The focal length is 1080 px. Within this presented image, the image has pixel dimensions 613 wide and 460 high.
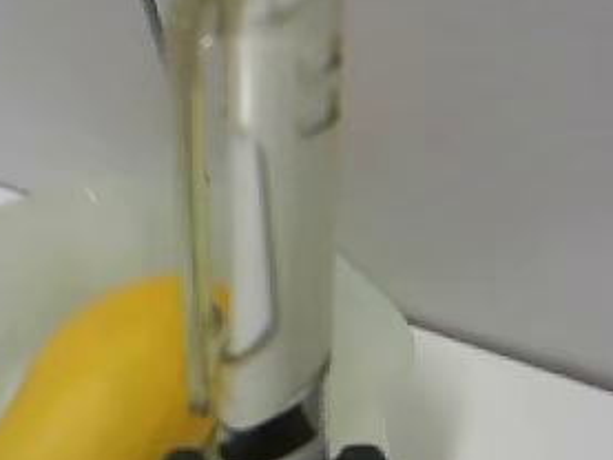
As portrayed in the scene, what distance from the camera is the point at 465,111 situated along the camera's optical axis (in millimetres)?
327

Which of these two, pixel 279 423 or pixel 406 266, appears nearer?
pixel 279 423

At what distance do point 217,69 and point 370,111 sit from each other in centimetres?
25.6

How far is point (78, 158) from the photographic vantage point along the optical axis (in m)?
0.467

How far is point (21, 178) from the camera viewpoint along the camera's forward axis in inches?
19.81

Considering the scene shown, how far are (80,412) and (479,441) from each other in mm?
137

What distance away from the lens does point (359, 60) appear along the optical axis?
0.335m

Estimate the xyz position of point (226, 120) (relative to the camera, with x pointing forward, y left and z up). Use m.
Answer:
(0.095, 0.007, 0.009)

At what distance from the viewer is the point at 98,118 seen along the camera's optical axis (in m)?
0.439

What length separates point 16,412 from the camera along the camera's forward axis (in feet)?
1.148

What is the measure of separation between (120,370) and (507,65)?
155mm

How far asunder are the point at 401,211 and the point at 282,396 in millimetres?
279

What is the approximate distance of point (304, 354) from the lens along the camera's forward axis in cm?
10.0

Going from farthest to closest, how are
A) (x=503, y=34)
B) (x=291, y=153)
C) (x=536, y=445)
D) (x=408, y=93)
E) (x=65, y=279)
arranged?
1. (x=65, y=279)
2. (x=536, y=445)
3. (x=408, y=93)
4. (x=503, y=34)
5. (x=291, y=153)

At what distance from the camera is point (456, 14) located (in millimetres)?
304

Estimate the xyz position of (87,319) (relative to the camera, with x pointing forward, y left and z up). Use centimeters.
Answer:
(37.1, 7.5, -3.1)

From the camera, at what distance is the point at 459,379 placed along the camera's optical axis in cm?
39.7

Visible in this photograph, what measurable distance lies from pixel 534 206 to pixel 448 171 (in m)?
0.030

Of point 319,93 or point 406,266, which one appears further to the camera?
point 406,266

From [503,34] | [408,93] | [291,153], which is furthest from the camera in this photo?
[408,93]

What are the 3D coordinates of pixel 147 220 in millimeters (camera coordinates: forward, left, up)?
(414, 61, 4)

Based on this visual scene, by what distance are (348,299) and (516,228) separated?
0.203 feet

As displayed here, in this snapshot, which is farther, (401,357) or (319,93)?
(401,357)
